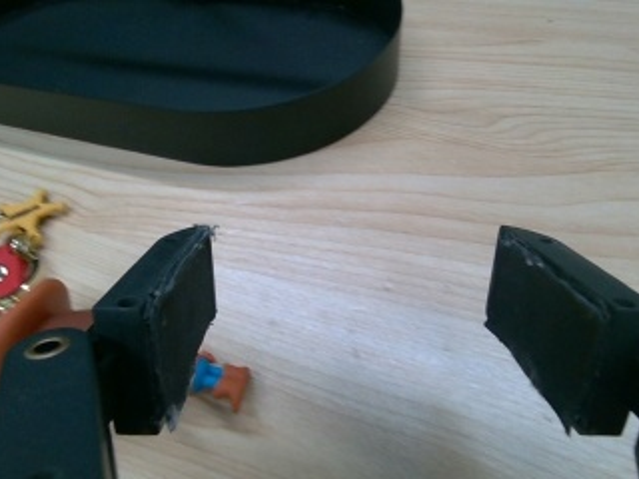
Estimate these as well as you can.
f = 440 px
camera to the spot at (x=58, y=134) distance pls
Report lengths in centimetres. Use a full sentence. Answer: The z-distance from the camera to the spot at (x=58, y=134) is 21.6 centimetres.
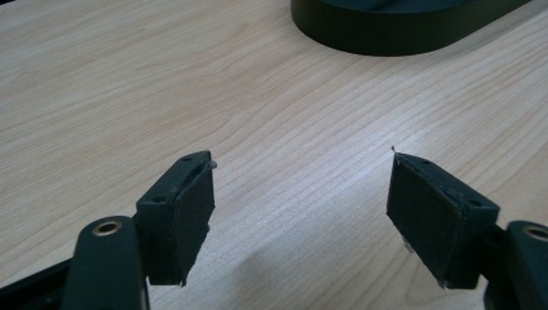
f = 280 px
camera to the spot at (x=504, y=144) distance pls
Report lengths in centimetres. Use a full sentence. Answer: The z-distance from the camera to the spot at (x=504, y=144) is 14.4 centimetres.
